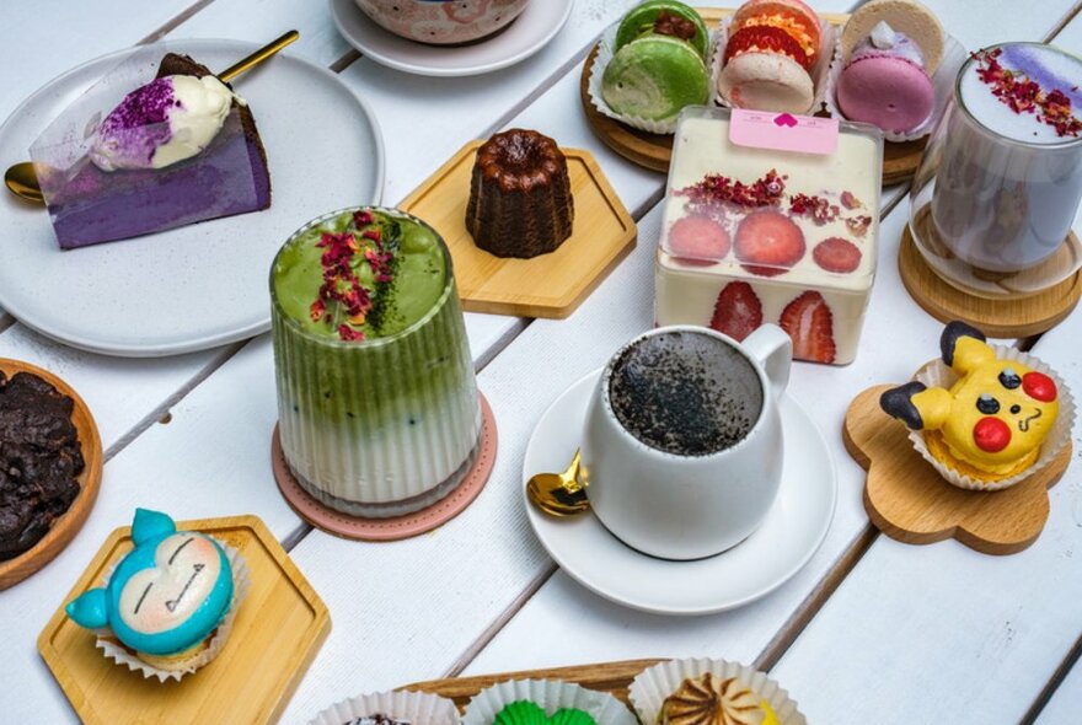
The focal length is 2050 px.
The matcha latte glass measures 82 mm across.
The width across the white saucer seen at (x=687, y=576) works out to 132 mm.
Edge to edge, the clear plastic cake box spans 114 mm.
